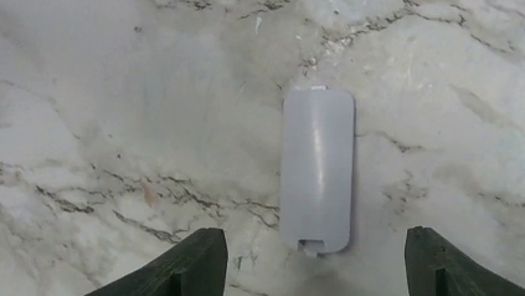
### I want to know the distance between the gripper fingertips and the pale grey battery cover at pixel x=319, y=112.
5.7 centimetres

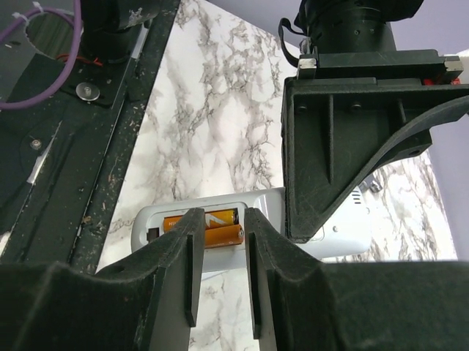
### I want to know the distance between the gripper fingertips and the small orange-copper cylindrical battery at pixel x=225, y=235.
1.7 centimetres

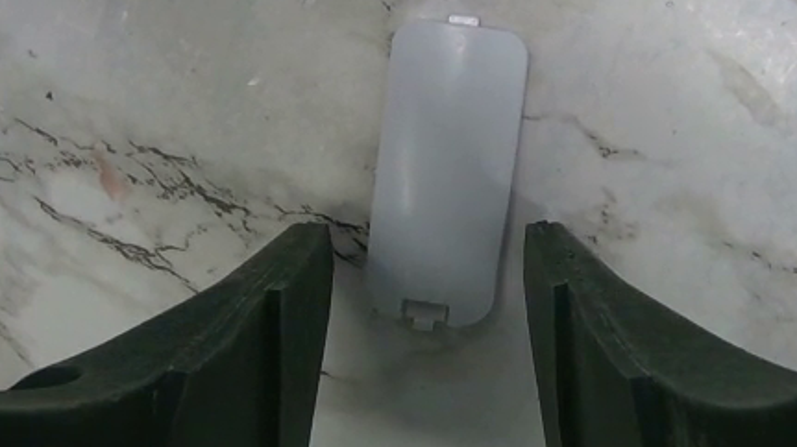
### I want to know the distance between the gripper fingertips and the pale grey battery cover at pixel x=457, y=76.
3.4 centimetres

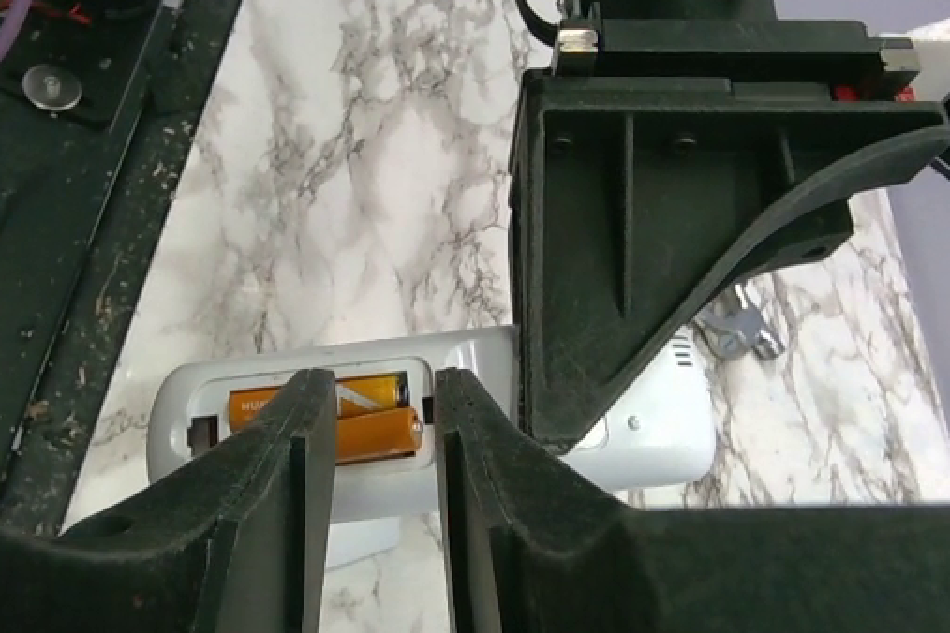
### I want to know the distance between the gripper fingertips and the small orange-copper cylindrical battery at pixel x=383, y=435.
2.9 centimetres

